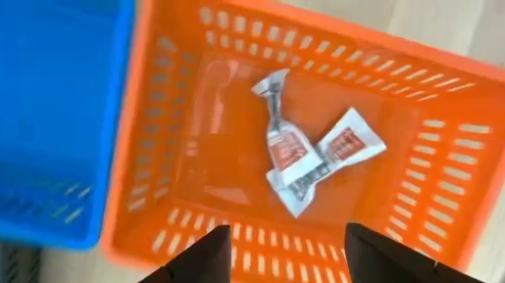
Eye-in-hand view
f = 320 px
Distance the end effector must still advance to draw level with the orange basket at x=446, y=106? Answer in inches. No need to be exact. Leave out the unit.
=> 2
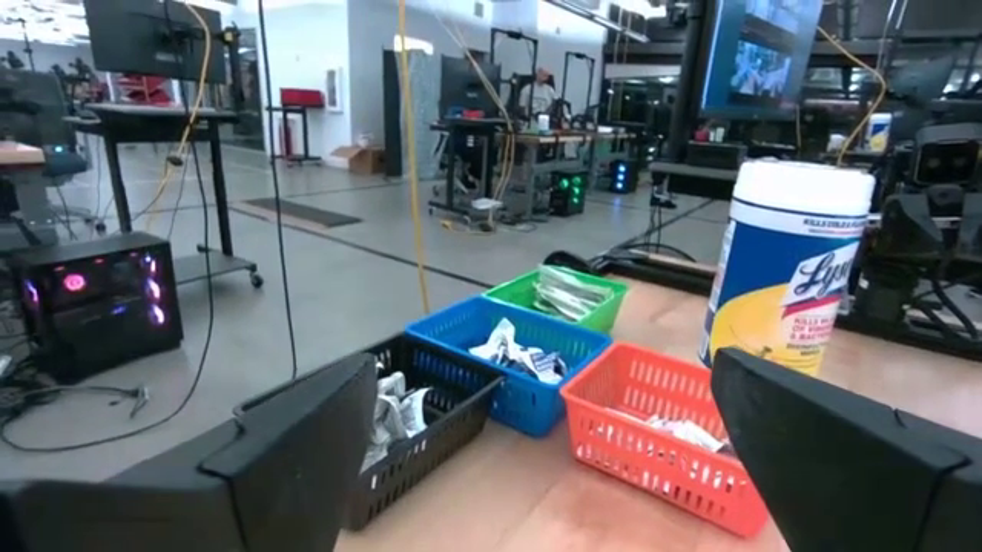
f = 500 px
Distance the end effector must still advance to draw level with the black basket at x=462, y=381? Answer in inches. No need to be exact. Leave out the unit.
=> 10
